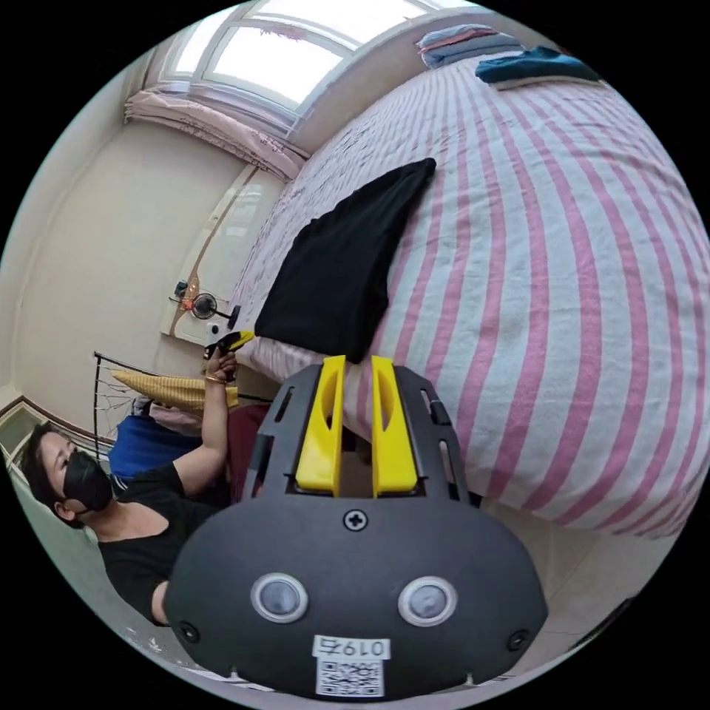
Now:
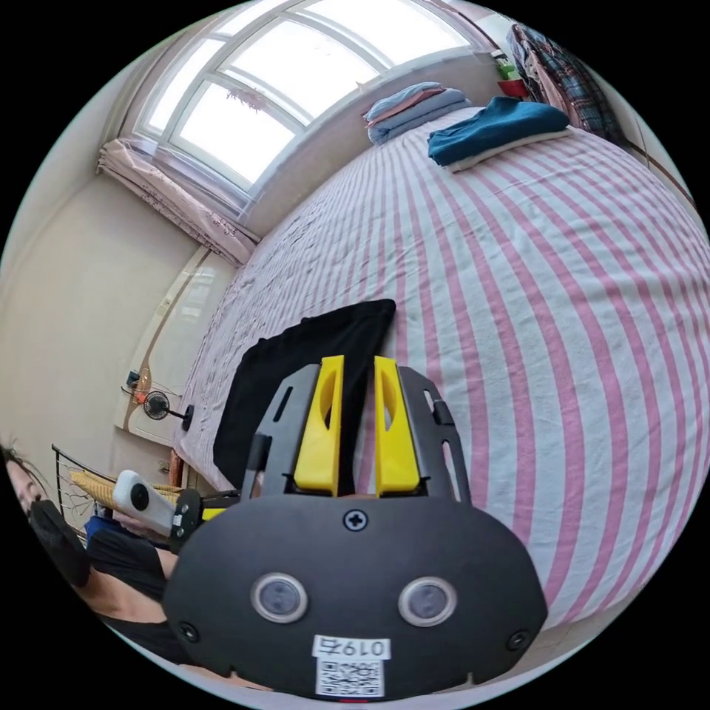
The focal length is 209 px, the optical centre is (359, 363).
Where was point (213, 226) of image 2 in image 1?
[260, 144]
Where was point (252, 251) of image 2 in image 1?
[302, 166]
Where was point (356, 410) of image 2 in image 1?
[395, 231]
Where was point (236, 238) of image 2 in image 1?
[284, 155]
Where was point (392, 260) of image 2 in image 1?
[438, 143]
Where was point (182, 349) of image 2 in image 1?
[230, 259]
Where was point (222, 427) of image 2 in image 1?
[269, 301]
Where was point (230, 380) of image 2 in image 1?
[279, 267]
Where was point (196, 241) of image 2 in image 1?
[242, 160]
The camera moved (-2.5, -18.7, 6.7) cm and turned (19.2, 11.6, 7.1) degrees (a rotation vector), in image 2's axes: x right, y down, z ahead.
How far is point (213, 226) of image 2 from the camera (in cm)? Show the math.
Same point in image 1: (260, 144)
Lens distortion: too large to triangulate
Estimated depth ~ 208.5 cm
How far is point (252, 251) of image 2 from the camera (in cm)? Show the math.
Same point in image 1: (302, 166)
Lens distortion: too large to triangulate
Estimated depth ~ 256.7 cm
